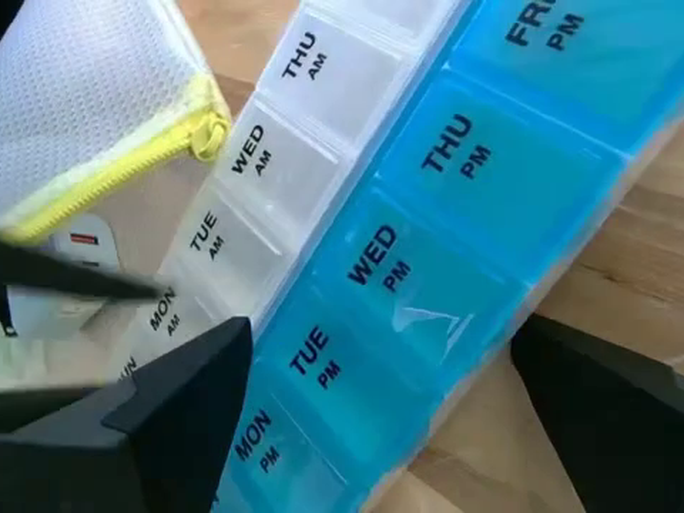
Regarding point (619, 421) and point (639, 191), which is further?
point (639, 191)

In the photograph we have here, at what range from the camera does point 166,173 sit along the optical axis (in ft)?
0.60

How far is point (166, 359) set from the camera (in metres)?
0.08

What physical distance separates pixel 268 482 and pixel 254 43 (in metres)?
0.14

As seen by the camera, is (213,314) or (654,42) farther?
(213,314)

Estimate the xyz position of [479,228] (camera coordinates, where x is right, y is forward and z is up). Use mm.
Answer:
(27, 91, 6)

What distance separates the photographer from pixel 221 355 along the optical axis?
0.08 metres

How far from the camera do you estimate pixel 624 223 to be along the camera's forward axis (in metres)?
0.10

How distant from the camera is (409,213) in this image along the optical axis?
9.9cm

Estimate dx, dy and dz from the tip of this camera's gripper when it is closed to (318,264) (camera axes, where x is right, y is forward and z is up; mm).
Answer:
(-17, 2, 17)

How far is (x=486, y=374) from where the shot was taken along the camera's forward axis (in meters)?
0.11

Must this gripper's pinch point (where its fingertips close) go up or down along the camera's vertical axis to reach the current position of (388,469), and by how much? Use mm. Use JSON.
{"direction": "down", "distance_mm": 27}

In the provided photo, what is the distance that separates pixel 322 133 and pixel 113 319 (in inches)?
5.11

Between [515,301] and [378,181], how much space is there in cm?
3.9

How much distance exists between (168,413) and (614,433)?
7.0cm

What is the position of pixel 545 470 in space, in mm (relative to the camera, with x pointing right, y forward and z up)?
(45, 102, -48)

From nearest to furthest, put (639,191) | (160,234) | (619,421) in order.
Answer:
(619,421) → (639,191) → (160,234)

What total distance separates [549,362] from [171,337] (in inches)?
4.13

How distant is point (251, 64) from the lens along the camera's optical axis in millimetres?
162

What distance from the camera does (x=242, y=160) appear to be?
0.423ft

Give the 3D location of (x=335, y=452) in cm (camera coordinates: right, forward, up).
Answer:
(-0.1, 10.5, -4.5)

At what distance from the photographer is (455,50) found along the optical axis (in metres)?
0.10

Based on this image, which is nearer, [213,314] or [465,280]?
[465,280]

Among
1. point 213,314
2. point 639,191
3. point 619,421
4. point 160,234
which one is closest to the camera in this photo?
point 619,421

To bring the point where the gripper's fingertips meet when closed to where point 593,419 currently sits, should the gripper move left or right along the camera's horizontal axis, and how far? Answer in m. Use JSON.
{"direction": "right", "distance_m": 0.032}

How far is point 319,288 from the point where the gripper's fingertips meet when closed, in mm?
20
